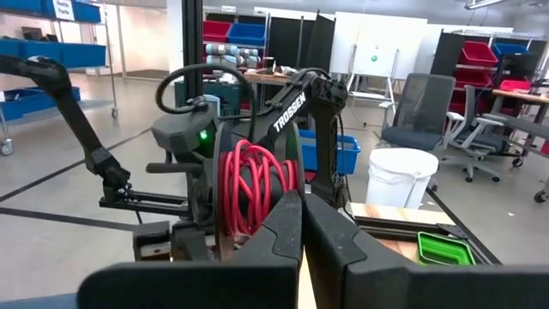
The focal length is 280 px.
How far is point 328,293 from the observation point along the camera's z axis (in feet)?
0.237

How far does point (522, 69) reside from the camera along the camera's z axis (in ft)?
11.819

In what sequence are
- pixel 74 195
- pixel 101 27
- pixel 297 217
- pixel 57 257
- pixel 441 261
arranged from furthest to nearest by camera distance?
pixel 101 27, pixel 74 195, pixel 57 257, pixel 441 261, pixel 297 217

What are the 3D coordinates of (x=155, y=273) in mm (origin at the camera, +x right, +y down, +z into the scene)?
(-15, 15, 34)

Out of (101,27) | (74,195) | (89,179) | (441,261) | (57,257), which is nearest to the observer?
(441,261)

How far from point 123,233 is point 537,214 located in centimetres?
344.4

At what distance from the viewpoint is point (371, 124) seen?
184.91 inches

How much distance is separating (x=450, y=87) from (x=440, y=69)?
149.7cm

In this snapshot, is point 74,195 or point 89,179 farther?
point 89,179

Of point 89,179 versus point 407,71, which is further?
point 407,71

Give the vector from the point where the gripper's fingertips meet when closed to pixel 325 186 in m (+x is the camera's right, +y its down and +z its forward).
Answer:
(0.113, 0.058, 0.587)

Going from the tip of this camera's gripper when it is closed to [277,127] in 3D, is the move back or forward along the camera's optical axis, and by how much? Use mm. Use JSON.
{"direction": "forward", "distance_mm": 334}

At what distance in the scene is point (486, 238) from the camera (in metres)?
2.098

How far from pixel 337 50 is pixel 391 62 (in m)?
0.909

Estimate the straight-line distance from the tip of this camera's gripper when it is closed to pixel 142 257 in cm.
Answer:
22.5

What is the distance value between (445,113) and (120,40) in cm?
538.6

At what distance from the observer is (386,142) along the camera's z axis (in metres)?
2.894

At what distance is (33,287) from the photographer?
1.377 m

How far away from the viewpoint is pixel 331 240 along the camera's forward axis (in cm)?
6.9

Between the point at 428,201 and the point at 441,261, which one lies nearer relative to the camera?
the point at 441,261

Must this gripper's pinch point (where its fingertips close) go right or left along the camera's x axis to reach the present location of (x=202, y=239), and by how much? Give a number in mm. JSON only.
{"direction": "left", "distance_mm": 83}

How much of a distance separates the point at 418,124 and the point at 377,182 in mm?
1357

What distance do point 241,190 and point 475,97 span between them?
422.2cm

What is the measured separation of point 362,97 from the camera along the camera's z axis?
457.4 cm

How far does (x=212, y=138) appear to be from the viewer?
323 mm

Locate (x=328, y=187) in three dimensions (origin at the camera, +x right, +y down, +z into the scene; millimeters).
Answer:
(130, 79, 694)

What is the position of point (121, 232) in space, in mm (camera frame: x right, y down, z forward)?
(-1021, 503, 1822)
